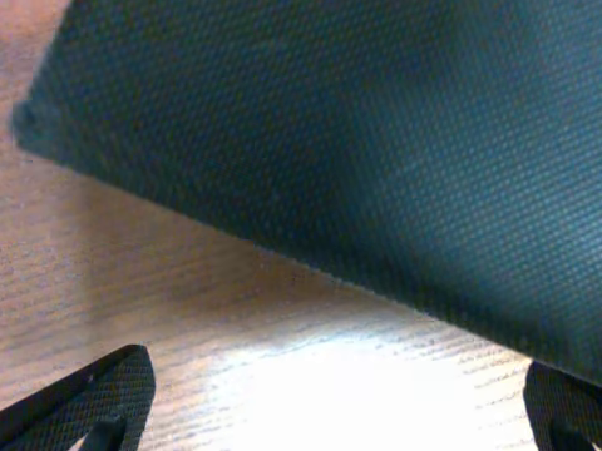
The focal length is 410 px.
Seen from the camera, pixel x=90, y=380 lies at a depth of 7.9 cm.
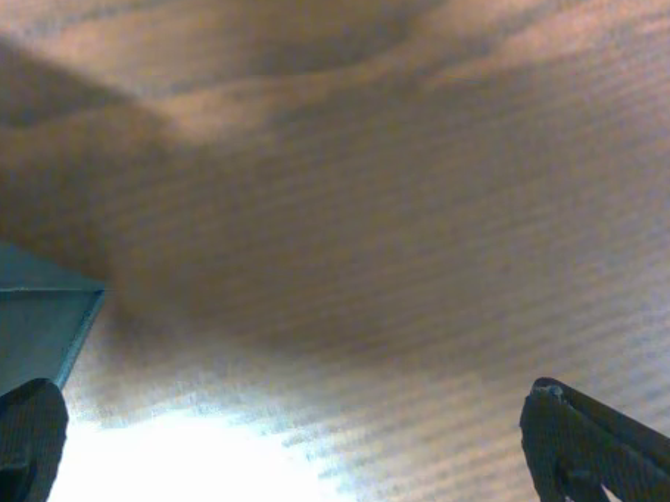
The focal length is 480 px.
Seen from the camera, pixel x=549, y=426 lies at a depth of 8.8 cm.
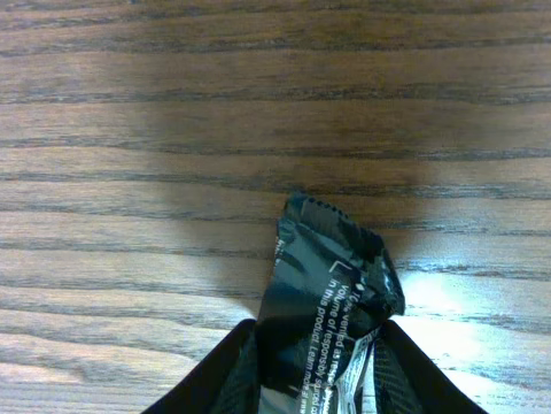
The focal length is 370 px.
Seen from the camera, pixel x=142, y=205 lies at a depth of 9.7 cm.
